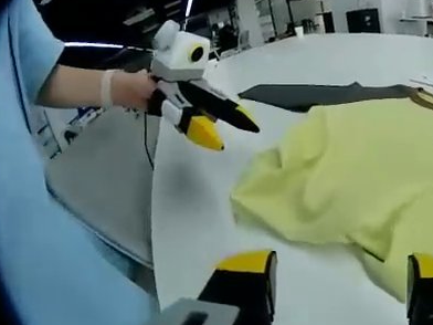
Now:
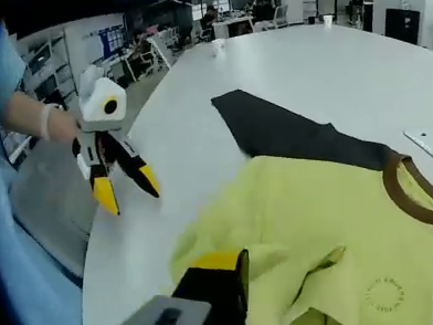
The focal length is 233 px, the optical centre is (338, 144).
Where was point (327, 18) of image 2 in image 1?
[298, 29]
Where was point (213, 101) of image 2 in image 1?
[241, 95]
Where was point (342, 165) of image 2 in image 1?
[379, 99]
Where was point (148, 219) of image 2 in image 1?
[228, 173]
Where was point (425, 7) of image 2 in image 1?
[382, 2]
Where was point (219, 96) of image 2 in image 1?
[244, 91]
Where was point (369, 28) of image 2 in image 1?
[332, 34]
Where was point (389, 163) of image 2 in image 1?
[410, 92]
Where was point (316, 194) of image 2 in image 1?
[372, 114]
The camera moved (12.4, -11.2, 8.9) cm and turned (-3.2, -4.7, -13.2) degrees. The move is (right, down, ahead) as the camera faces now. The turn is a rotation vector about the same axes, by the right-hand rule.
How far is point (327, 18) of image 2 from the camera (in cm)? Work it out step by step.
In image 1: (298, 29)
Lens distortion: too large to triangulate
Depth by eye ≈ 156.2 cm
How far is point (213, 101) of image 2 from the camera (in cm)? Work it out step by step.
In image 1: (241, 95)
Lens distortion: too large to triangulate
Depth by eye ≈ 51.2 cm
